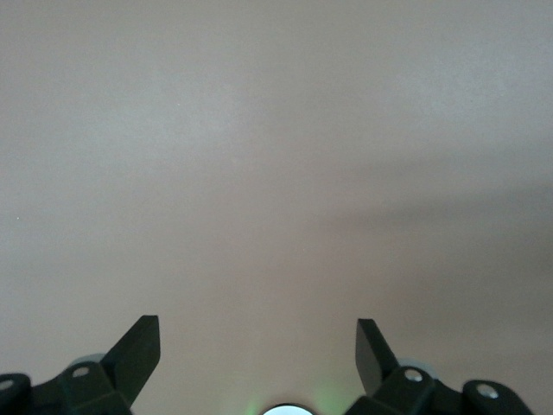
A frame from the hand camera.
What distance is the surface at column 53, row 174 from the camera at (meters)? Looking through the camera, the surface at column 53, row 174 is about 0.618 meters away.
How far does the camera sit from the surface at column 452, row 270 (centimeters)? The surface at column 452, row 270 is at a depth of 63.7 centimeters.
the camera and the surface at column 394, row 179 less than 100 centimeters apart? Yes
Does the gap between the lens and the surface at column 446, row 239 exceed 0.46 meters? Yes
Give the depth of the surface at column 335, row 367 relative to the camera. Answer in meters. The camera sees the surface at column 335, row 367 at a depth of 0.684 meters.
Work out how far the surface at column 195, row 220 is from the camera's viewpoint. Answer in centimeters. The camera sees the surface at column 195, row 220 at a depth of 62.9 centimeters.
